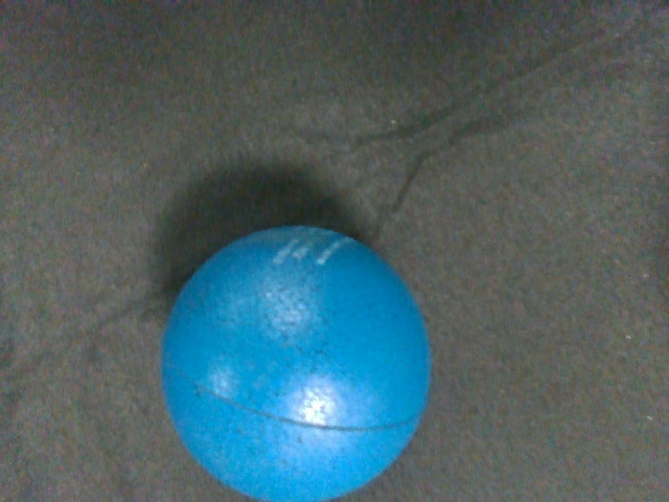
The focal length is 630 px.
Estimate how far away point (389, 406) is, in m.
0.126
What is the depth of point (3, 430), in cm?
18.1
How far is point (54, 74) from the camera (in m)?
0.184
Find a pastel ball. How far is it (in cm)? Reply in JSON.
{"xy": [296, 347], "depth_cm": 11.9}
